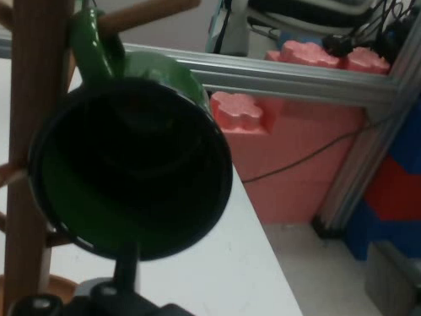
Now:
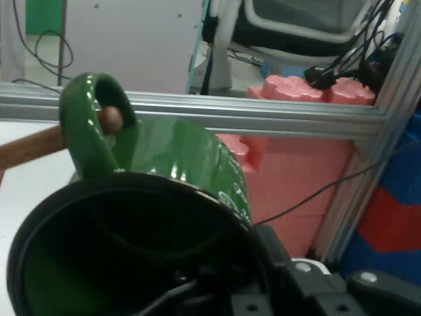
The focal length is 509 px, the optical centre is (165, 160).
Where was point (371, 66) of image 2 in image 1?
[388, 37]
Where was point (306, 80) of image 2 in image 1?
[323, 47]
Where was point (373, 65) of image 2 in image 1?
[390, 36]
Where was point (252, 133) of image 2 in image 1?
[265, 94]
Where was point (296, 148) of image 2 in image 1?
[309, 113]
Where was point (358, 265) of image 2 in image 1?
[361, 232]
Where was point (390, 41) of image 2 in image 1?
[409, 13]
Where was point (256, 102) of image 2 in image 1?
[271, 64]
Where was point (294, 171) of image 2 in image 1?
[305, 137]
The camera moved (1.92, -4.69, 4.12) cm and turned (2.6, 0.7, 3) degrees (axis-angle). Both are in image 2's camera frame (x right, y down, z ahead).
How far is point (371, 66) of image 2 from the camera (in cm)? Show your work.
Same point in image 1: (388, 37)
Lens distortion: small
Without the rotation = (388, 37) rotated by (-2.6, -0.7, -3) degrees = (372, 51)
Parallax in y = 51 - 66 = -15 px
Pixels from centre = 51 - 160 = -109 px
Depth = (focal length * move down - pixels from centre * move ahead) / parallax = (509 * (-4.69) - (-109) * 4.12) / (-15) = (-2387.21 - (-449.08)) / (-15) = -1938.13 / (-15) = 129.2 cm
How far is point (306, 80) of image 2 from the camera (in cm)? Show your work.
Same point in image 1: (323, 47)
Lens distortion: small
Without the rotation = (323, 47) rotated by (-2.6, -0.7, -3) degrees = (309, 64)
Parallax in y = 64 - 80 = -16 px
Pixels from centre = 64 - 160 = -96 px
Depth = (focal length * move down - pixels from centre * move ahead) / parallax = (509 * (-4.69) - (-96) * 4.12) / (-16) = (-2387.21 - (-395.52)) / (-16) = -1991.69 / (-16) = 124.5 cm
